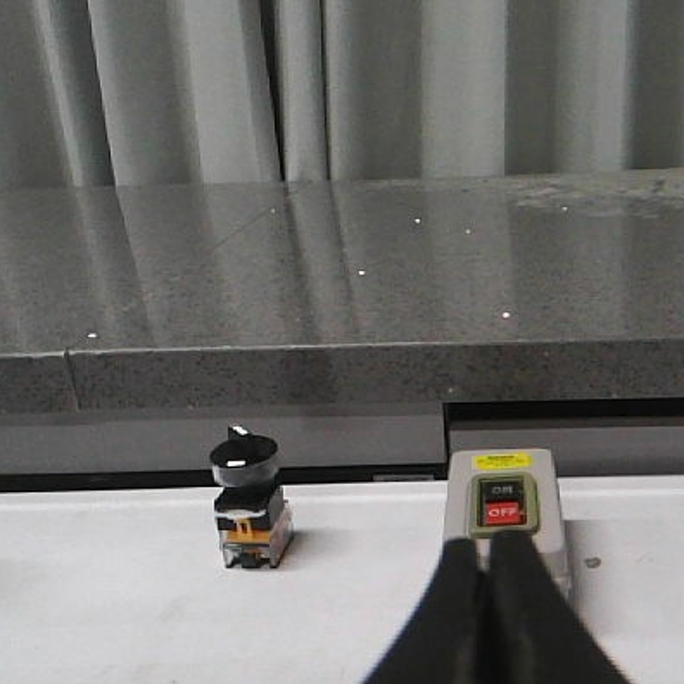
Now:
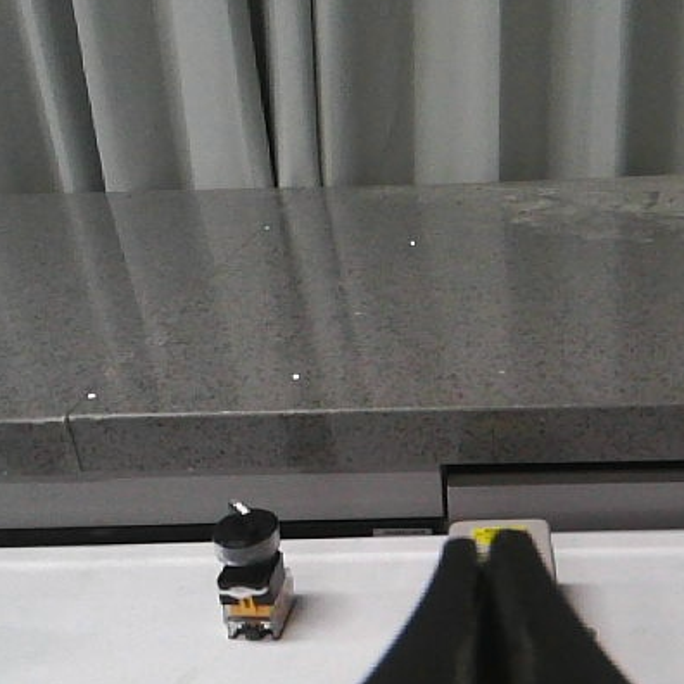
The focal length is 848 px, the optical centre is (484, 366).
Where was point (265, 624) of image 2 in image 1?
[262, 552]
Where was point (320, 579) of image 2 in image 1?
[320, 517]
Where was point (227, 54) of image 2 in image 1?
[237, 50]
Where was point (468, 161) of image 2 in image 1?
[474, 159]
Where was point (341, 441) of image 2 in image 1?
[342, 377]
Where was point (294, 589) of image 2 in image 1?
[293, 524]
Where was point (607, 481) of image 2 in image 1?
[612, 423]
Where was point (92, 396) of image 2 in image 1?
[93, 336]
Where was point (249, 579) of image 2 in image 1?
[247, 501]
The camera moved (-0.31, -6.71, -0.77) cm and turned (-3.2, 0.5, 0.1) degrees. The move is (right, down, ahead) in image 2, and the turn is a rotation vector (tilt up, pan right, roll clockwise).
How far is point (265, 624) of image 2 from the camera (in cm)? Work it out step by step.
Same point in image 1: (262, 552)
Lens distortion: small
Corrected for the turn = (262, 552) rotated by (3.2, -0.5, -0.1) degrees = (257, 504)
Disparity in y = 504 − 624 = -120 px
Pixels from centre = 504 − 366 = 138 px
Depth = (focal length × move down − pixels from centre × move ahead) / disparity = (848 × (-6.71) − 138 × (-0.77)) / (-120) = (-5690.08 − (-106.26)) / (-120) = -5583.82 / (-120) = 46.5 cm
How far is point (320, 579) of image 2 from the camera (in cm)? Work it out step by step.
Same point in image 1: (320, 517)
Lens distortion: small
Corrected for the turn = (320, 517) rotated by (3.2, -0.5, -0.1) degrees = (314, 469)
Disparity in y = 469 − 579 = -110 px
Pixels from centre = 469 − 366 = 103 px
Depth = (focal length × move down − pixels from centre × move ahead) / disparity = (848 × (-6.71) − 103 × (-0.77)) / (-110) = (-5690.08 − (-79.31)) / (-110) = -5610.77 / (-110) = 51.0 cm
